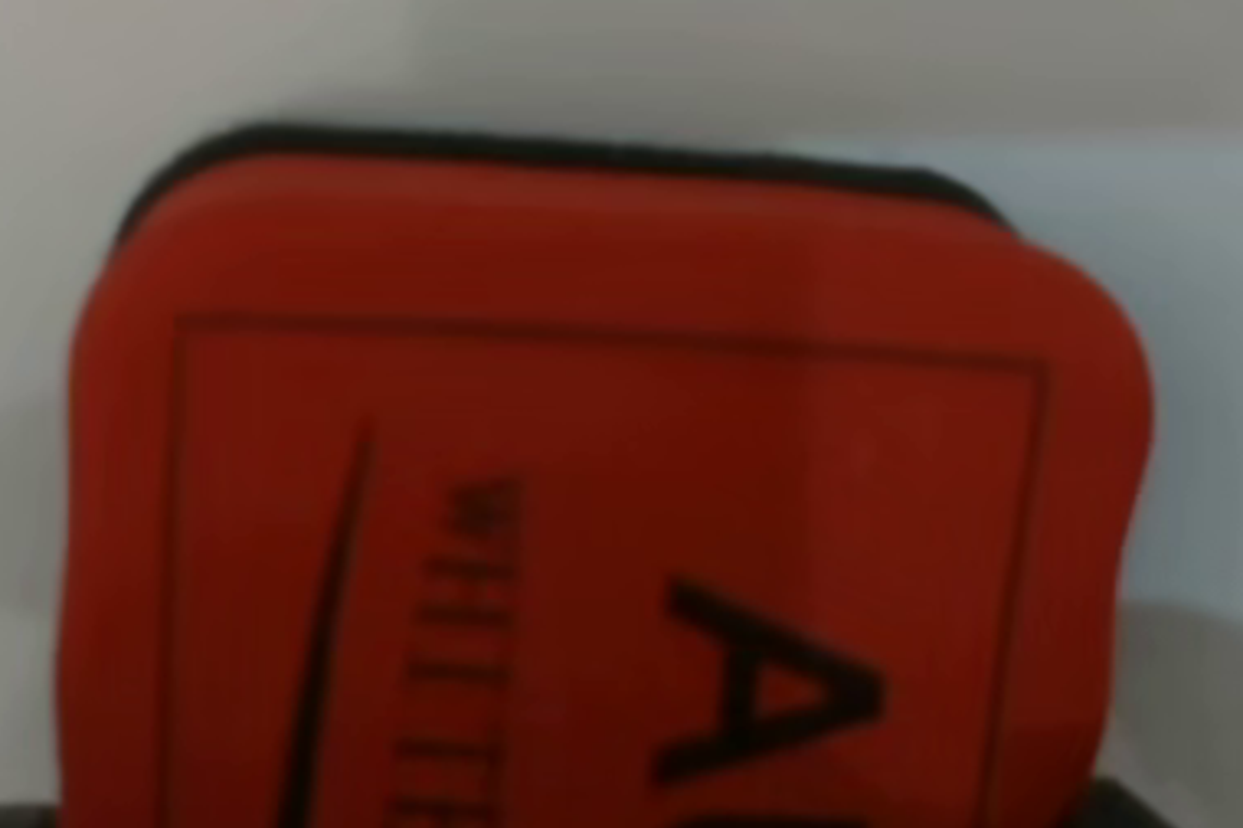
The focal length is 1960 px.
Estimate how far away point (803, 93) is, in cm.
12.2
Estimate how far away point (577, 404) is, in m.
0.104
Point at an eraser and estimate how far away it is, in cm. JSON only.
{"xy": [587, 688], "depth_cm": 10.7}
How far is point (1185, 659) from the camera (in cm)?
13.5
